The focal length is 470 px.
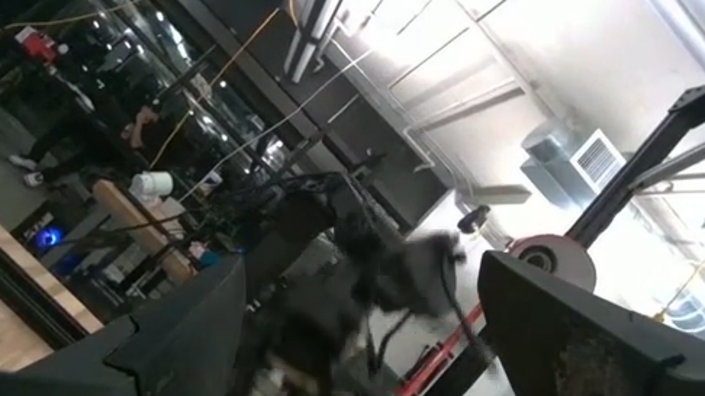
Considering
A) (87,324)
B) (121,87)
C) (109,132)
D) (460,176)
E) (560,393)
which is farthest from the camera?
(460,176)

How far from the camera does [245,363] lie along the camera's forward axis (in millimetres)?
372

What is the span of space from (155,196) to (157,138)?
1.93 m

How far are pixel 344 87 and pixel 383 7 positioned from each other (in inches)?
51.56

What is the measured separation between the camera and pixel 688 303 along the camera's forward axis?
3191 millimetres

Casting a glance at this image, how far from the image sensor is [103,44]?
13.200ft

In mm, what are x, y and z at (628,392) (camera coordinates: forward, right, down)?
(64, 36, 26)

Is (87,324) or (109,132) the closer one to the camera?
(87,324)

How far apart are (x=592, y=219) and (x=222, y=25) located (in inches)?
167.37

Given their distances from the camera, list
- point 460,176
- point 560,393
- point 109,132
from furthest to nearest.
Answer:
1. point 460,176
2. point 109,132
3. point 560,393

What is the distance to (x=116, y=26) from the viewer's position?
4.07 metres

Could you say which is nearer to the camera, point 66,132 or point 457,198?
point 66,132

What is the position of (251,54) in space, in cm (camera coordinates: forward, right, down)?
(440.3, -96.4, -136.6)

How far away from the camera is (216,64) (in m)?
4.30

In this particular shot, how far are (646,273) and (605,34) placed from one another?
179.1 cm

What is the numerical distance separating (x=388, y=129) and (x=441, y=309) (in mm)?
4436

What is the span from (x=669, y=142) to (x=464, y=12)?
2.29 metres

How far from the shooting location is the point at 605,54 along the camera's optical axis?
242.7cm

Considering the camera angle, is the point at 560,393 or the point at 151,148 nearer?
the point at 560,393

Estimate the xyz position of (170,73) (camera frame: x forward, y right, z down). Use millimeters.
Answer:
(4155, -1656, -1133)

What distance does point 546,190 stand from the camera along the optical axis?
3.06 m

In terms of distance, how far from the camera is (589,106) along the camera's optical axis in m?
2.78

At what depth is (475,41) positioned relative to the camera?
9.963 feet
